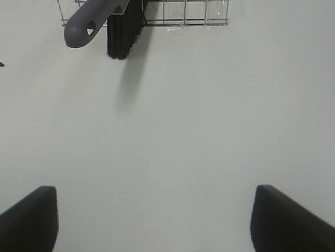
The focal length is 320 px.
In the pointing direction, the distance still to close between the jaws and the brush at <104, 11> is 0.314 metres.
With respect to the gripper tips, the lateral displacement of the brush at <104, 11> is 0.055 metres left.
